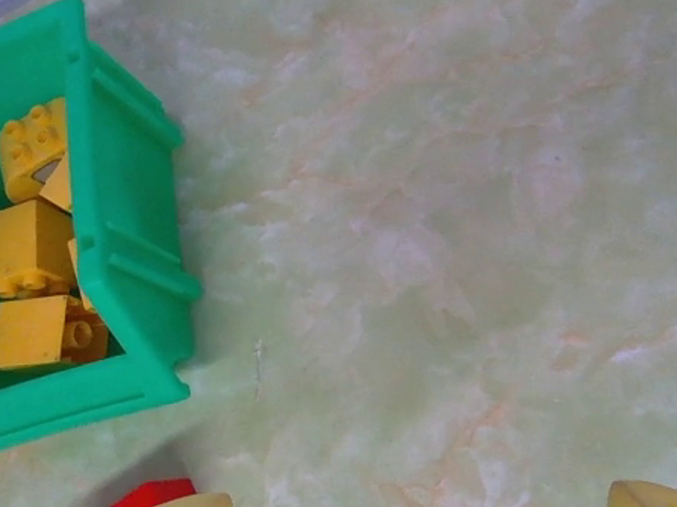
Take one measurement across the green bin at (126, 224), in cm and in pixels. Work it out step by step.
Physical size: about 19.1 cm
Opposite edges: (60, 0), (60, 430)
Size in pixels = 430 - 0 = 430 px
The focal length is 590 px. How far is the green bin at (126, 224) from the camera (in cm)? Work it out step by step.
Distance from the camera = focal length * physical size / size in pixels = 590 * 19.1 / 430 = 26.2 cm
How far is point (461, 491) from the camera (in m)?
0.24
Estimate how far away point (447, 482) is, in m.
0.24
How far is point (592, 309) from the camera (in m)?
0.25
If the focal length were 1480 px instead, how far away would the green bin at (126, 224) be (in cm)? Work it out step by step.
Distance from the camera = focal length * physical size / size in pixels = 1480 * 19.1 / 430 = 65.7 cm
